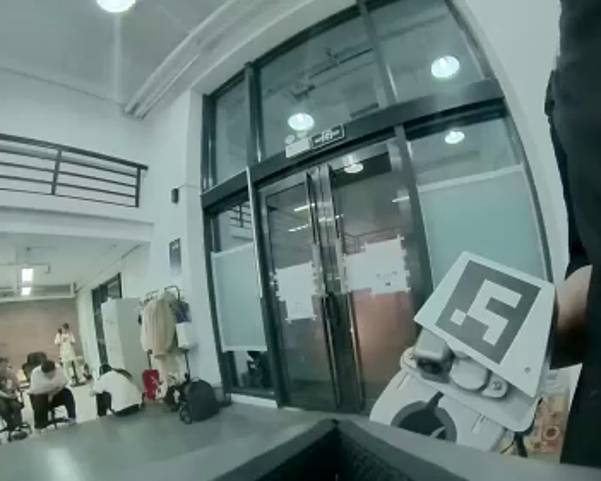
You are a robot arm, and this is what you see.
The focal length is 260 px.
* **front-most of pixel (451, 84), pixel (526, 257):** Pixel (526, 257).
* **pixel (185, 319) distance to camera:** 2.97 m.
* **distance from camera to pixel (156, 355):** 2.68 m.
* **est. distance pixel (336, 281) to pixel (526, 257):** 1.64 m.
* **pixel (336, 281) depth (from camera):** 2.40 m.
* **line length pixel (451, 84) to pixel (156, 355):** 4.18 m.
